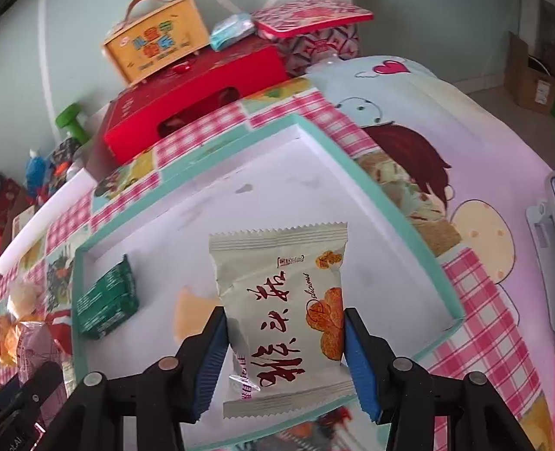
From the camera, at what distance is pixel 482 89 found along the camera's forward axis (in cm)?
88.4

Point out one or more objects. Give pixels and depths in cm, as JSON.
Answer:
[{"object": "cream snack packet", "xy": [284, 309], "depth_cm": 10.5}, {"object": "green packet", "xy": [106, 302], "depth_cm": 19.3}, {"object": "tray", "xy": [429, 258], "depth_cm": 13.7}]

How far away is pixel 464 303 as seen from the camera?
13.6 centimetres

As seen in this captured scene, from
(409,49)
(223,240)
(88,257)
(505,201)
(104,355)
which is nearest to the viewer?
(223,240)

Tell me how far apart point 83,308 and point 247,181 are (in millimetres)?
205

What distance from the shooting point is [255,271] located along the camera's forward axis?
0.370 feet

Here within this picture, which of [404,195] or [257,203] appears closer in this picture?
[404,195]

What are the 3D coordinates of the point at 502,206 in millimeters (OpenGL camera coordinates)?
(185, 20, -161)

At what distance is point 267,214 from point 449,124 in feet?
0.69

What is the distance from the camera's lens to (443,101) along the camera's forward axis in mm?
242

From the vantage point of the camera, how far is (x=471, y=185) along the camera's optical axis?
0.18m

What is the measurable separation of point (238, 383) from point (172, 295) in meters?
0.13

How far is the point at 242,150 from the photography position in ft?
0.84

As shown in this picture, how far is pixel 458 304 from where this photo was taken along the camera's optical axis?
115 millimetres

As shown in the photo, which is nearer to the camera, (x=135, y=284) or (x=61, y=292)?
(x=135, y=284)

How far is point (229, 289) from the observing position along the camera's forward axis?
111 mm

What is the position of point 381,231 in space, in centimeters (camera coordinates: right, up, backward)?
(7.6, -0.4, -18.4)

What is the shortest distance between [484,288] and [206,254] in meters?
0.22
